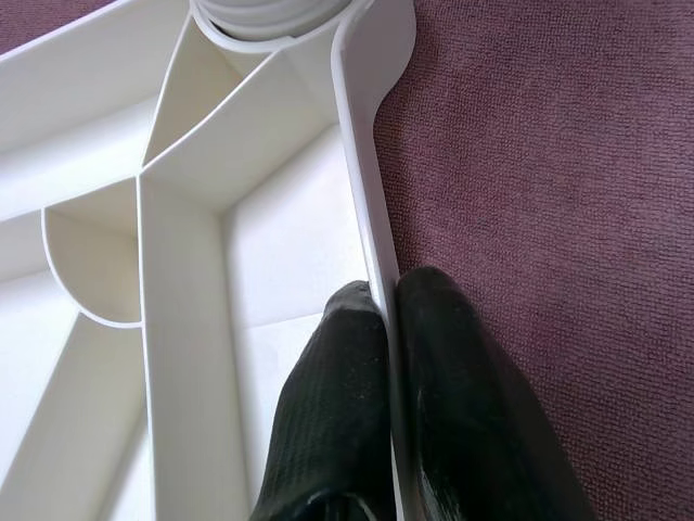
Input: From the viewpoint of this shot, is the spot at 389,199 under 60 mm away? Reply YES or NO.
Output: NO
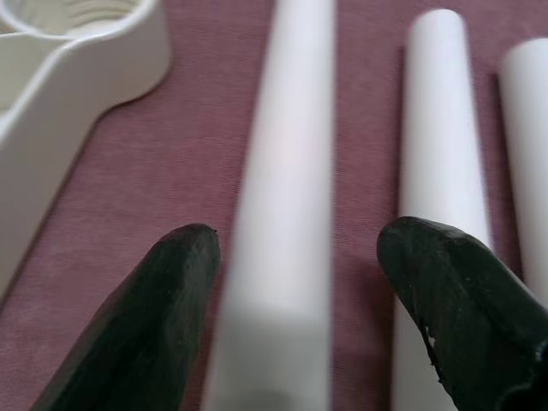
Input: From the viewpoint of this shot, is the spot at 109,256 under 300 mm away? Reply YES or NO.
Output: YES
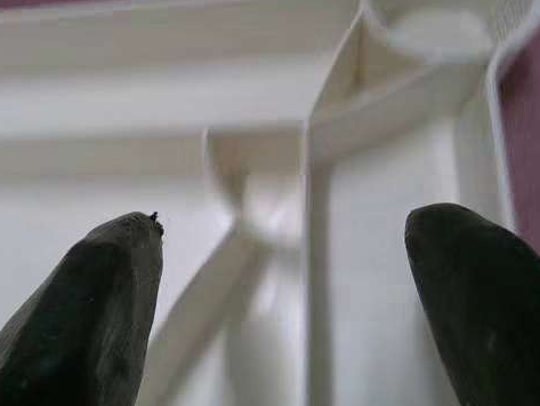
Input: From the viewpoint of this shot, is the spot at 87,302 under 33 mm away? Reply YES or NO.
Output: NO
